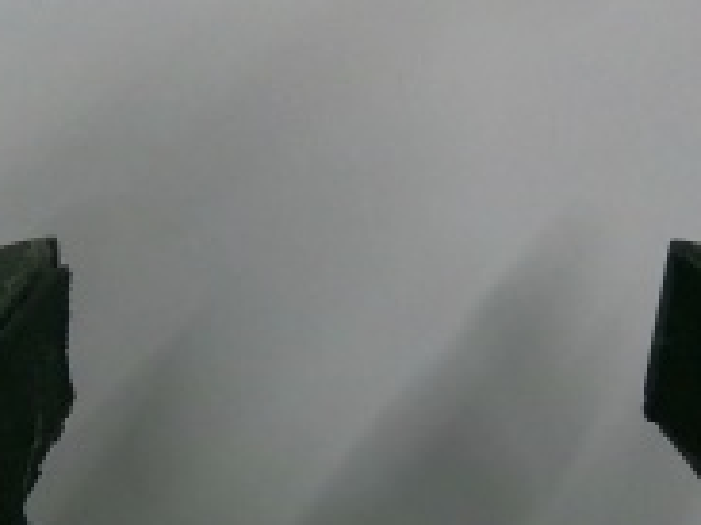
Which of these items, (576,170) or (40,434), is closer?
(40,434)

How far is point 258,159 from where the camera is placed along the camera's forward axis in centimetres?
14.0

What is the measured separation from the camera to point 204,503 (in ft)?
0.403

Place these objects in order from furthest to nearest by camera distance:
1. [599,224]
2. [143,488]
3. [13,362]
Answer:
[599,224]
[143,488]
[13,362]

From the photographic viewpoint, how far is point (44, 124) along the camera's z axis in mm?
137

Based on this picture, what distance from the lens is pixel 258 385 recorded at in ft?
0.423

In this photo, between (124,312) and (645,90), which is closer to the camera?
(124,312)

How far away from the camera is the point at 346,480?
12.6 centimetres

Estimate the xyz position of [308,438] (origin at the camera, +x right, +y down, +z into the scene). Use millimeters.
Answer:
(-7, 27, 127)

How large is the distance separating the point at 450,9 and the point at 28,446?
0.109 m

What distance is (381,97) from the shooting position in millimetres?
146

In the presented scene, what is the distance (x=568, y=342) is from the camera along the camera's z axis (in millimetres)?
137

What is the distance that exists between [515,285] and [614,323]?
0.67 inches

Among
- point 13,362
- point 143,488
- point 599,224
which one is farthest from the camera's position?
point 599,224

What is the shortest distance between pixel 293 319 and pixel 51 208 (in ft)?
0.143

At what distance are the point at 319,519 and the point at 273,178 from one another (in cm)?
5.5

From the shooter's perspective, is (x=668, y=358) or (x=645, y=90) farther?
(x=645, y=90)

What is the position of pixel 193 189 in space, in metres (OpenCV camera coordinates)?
(-0.026, -0.012, 0.137)

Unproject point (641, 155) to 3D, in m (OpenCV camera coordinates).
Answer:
(0.050, -0.019, 0.148)

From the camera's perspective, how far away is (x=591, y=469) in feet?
0.431

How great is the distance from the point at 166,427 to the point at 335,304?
0.107 feet

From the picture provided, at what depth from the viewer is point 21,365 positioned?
79mm
